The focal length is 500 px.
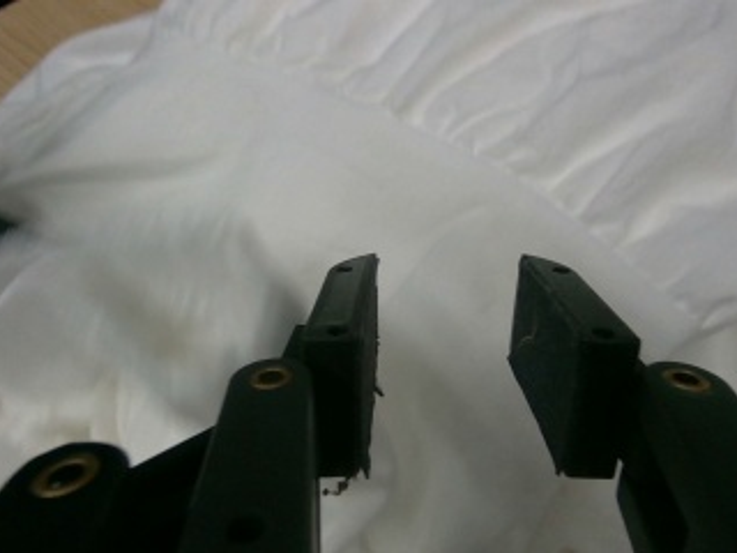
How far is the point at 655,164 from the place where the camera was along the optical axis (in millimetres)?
207

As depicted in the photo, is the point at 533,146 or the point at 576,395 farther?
the point at 533,146

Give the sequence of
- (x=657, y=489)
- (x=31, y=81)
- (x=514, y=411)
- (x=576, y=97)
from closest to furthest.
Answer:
(x=657, y=489), (x=514, y=411), (x=576, y=97), (x=31, y=81)

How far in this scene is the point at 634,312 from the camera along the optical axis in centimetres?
17.3

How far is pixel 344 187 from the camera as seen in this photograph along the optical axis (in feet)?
0.760

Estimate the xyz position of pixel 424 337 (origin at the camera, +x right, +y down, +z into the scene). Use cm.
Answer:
(2.1, 2.2, 18.4)

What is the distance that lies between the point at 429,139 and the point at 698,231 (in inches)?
4.77

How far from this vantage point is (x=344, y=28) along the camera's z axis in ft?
1.014

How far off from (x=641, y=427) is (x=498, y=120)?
0.192m

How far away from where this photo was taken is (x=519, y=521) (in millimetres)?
156

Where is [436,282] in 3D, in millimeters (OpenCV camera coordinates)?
(27, 2, 196)

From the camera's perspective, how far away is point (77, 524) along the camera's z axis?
0.049m

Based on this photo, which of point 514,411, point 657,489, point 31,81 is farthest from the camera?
point 31,81

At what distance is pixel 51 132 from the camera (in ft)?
0.977

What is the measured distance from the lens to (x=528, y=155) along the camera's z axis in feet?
0.715

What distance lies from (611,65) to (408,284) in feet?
0.523

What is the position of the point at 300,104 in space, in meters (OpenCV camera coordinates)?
(-0.036, -0.093, 0.274)

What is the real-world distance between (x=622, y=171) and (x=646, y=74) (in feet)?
0.224

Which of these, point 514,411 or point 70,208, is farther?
point 70,208

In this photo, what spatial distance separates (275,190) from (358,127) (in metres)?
0.054

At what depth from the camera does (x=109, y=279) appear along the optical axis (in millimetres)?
231

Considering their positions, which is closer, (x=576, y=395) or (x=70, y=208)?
(x=576, y=395)

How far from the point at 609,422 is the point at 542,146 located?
172mm
